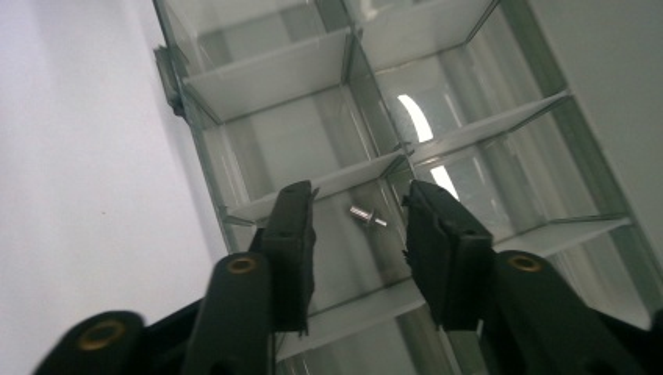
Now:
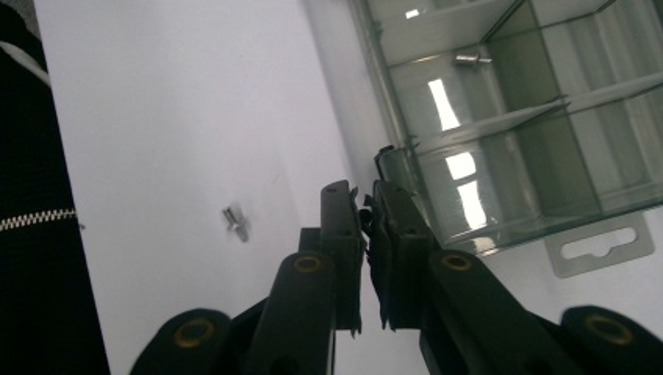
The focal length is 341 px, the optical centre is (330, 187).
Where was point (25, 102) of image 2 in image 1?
out of view
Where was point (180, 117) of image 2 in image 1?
[29, 294]
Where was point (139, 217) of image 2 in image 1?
out of view
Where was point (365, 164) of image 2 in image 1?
hidden
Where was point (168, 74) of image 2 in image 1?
[14, 240]
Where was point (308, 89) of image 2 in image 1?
[184, 247]
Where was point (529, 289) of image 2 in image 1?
out of view
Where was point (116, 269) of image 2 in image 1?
out of view
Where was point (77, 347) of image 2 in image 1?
out of view
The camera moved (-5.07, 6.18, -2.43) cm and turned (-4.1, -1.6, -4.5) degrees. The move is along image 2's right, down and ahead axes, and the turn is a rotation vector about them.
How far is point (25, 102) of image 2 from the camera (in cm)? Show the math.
In image 1: out of view, so can't triangulate
Estimated depth ≈ 20.6 cm
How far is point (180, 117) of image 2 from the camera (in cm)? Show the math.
In image 1: (29, 294)
Lens distortion: small
With the camera's turn undone = (29, 294) rotated by (4.1, 1.6, 4.5) degrees = (44, 243)
Shift in x = 44 - 180 = -136 px
Pixels from centre = 44 - 330 = -286 px
Depth = (focal length × move right - pixels from centre × move ahead) / shift = (341 × (-5.07) - (-286) × (-2.43)) / (-136) = (-1728.87 - 694.98) / (-136) = -2423.85 / (-136) = 17.8 cm
